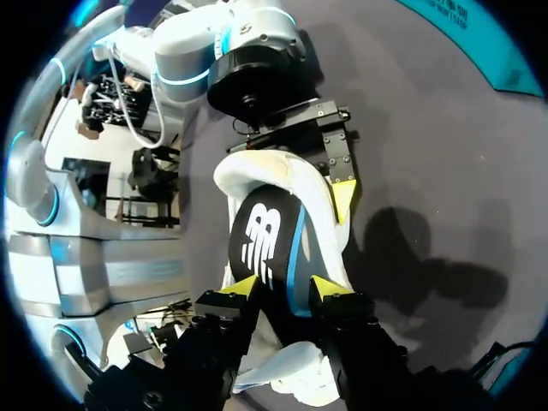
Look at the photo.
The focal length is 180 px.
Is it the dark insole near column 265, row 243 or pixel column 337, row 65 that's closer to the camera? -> Looks like the dark insole near column 265, row 243.
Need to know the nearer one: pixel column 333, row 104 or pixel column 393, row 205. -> Pixel column 333, row 104 is closer.
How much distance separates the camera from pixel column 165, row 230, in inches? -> 25.8 inches.
